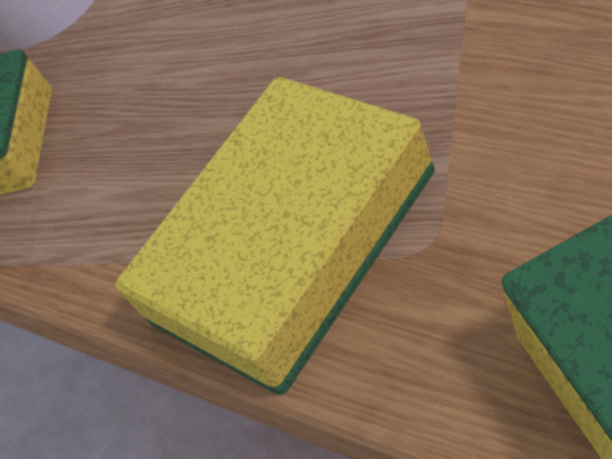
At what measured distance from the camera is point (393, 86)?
1.296ft

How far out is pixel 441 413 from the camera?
0.305m

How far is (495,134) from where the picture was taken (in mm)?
363

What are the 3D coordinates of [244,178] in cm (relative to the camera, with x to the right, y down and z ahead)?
(-2.4, -2.0, 34.9)

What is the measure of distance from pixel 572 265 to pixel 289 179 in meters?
0.113

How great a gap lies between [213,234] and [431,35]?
0.467 feet

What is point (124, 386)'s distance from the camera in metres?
1.210

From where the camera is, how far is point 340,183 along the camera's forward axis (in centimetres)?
33.3

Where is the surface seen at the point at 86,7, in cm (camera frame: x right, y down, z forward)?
(-12.0, -12.1, 49.8)

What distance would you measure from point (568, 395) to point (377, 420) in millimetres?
67

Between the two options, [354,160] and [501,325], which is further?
[354,160]

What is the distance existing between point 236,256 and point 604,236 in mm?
127

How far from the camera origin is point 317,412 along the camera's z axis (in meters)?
0.320

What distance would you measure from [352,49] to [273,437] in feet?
2.505

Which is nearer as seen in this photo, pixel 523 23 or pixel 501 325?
pixel 501 325

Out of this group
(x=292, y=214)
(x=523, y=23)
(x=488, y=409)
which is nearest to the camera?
(x=488, y=409)

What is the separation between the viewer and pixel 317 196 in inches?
13.10

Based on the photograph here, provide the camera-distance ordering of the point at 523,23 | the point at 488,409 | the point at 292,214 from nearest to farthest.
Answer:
the point at 488,409, the point at 292,214, the point at 523,23

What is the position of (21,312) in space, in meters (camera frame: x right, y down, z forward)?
(-0.122, 0.036, 0.392)

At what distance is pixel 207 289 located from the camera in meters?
0.325

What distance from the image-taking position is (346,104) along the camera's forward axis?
35.4cm

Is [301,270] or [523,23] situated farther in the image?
[523,23]

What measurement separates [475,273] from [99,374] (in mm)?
982
